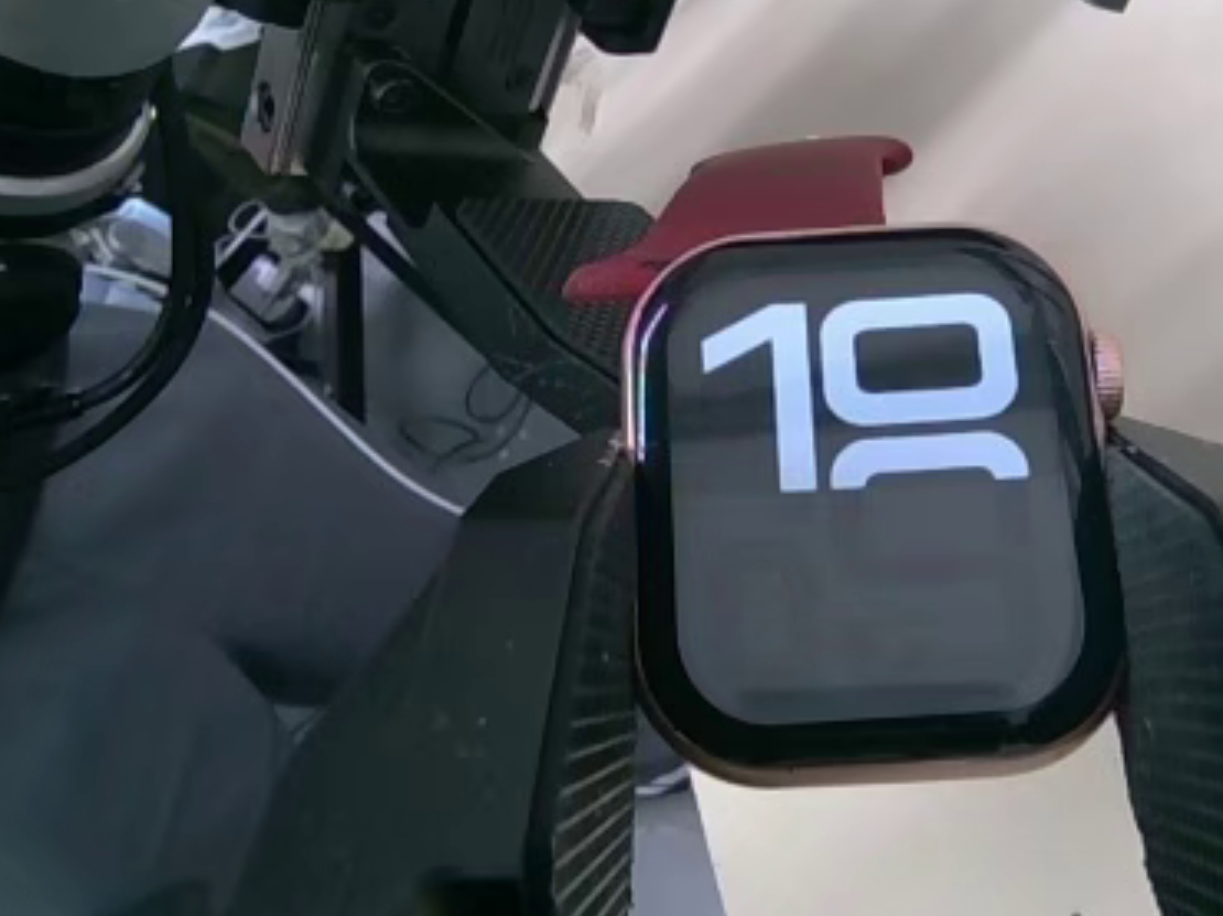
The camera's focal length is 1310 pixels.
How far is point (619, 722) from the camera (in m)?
0.080
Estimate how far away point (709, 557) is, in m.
0.093
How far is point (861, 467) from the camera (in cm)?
9.4
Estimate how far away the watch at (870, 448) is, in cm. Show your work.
Physical size ≈ 4.1 cm
Opposite edges: (859, 228), (887, 783)
Apparent size = √((887 - 859)² + (783 - 228)²) = 556 px
Depth = focal length · physical size / apparent size = 1310 · 4.1 / 556 = 9.7 cm
